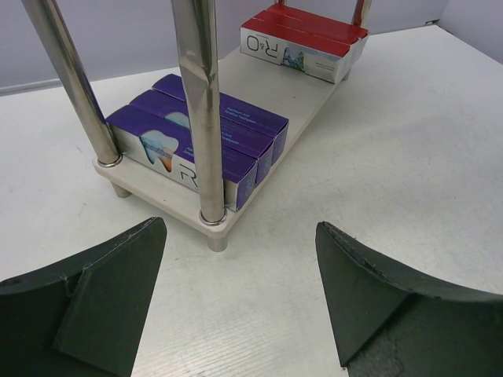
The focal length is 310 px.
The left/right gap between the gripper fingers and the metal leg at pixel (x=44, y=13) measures 16.2 centimeters left.
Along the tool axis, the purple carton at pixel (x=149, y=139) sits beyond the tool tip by 17.8 centimeters.
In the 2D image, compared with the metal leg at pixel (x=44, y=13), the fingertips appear lower.
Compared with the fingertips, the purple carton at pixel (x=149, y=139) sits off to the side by 10.8 centimeters left.
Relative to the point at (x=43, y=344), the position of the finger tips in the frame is higher.
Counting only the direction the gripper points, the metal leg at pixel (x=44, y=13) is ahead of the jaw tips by 18.1 centimeters.
